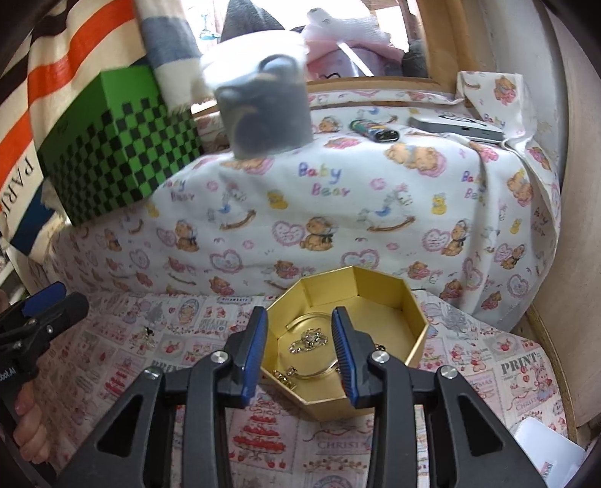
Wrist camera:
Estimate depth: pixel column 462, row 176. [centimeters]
roughly 14.7 cm
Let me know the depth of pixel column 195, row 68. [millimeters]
roughly 169 mm
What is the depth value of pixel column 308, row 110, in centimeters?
roughly 17.9 cm
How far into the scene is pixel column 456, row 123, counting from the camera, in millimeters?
roughly 158 mm
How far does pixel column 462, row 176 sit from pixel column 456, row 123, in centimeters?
roughly 6.2 cm
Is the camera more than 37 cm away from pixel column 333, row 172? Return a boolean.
false
